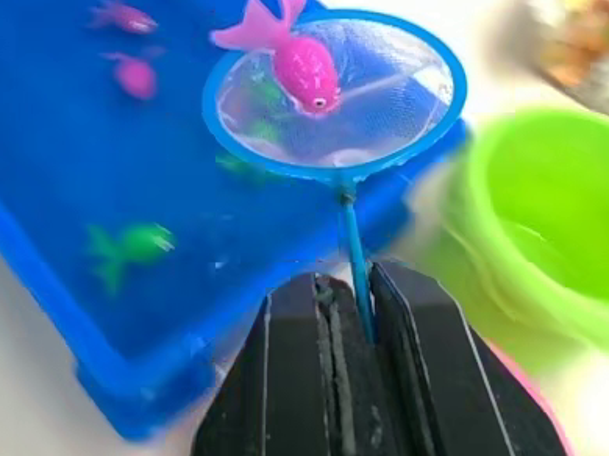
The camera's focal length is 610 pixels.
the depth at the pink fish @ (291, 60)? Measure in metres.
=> 0.183 metres
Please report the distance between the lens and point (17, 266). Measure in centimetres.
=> 21.4 centimetres
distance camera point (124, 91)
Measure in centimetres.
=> 32.9 centimetres
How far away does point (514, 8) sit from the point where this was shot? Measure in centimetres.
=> 46.1 centimetres
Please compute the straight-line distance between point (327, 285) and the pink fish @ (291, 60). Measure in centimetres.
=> 11.7 centimetres
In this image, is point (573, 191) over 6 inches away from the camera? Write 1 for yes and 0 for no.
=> 1
